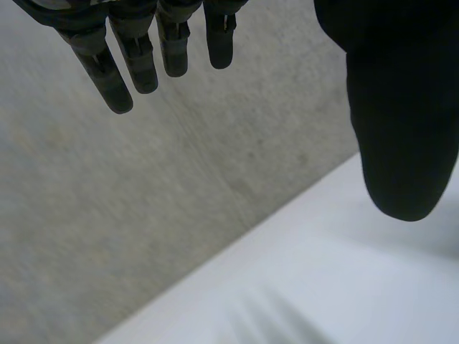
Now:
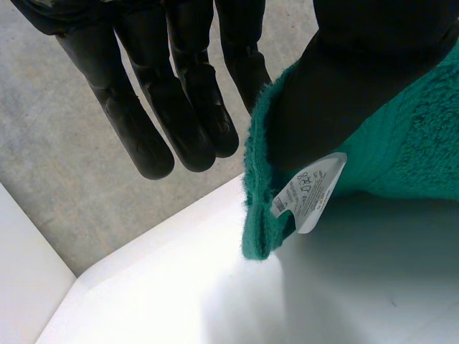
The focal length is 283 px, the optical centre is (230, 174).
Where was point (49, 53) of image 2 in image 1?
[6, 151]
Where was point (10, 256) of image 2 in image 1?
out of view
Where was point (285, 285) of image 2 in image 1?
out of view
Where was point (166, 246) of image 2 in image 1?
out of view
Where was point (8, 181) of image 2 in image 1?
out of view
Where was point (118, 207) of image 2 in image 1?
[76, 308]
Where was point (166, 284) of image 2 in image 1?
out of view
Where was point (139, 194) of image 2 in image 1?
[100, 291]
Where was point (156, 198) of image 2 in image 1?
[119, 293]
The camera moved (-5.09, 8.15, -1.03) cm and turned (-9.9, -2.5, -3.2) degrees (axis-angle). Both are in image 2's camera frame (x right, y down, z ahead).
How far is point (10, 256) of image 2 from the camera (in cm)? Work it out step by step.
In image 1: out of view, so can't triangulate
Estimated depth ≈ 49.3 cm
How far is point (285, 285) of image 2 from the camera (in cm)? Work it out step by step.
In image 1: out of view, so can't triangulate
Estimated depth ≈ 24.3 cm
